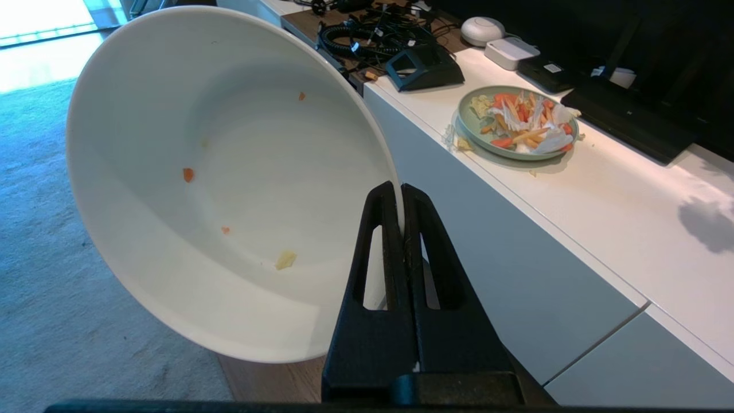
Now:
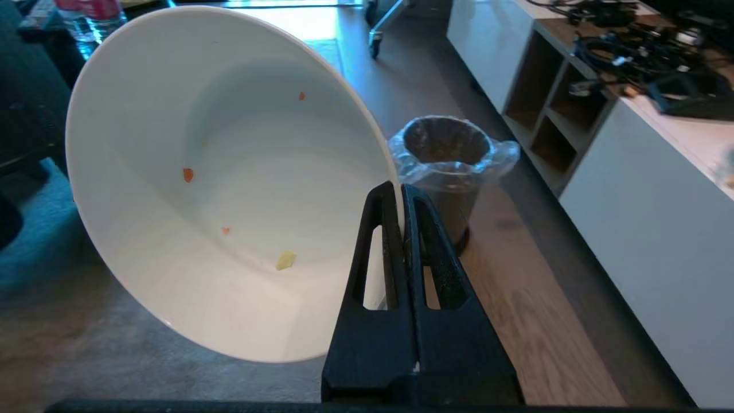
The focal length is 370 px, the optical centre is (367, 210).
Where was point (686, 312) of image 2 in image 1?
[471, 268]
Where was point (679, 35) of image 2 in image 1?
[411, 9]
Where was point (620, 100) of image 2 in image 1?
[365, 85]
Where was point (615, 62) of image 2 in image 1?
[352, 48]
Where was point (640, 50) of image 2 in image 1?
[376, 31]
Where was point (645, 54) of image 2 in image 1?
[381, 34]
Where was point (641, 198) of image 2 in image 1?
[410, 174]
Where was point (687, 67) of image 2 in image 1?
[414, 42]
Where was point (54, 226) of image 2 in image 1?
out of view
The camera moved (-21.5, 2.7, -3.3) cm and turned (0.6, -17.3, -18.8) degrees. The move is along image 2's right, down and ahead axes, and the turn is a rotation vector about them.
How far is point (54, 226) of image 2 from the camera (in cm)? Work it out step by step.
Same point in image 1: out of view, so can't triangulate
Depth by eye ~ 98.2 cm
